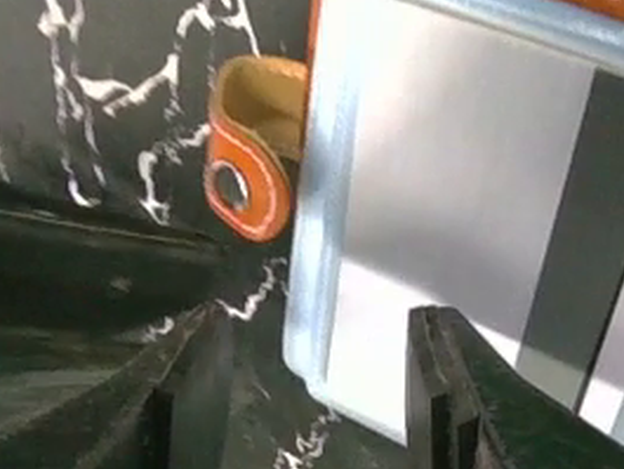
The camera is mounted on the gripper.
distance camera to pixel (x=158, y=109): 22 centimeters
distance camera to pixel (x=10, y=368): 15 centimeters
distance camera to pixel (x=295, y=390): 23 centimeters
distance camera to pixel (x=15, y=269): 17 centimeters
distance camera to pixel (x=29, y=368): 15 centimeters
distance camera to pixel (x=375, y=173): 16 centimeters
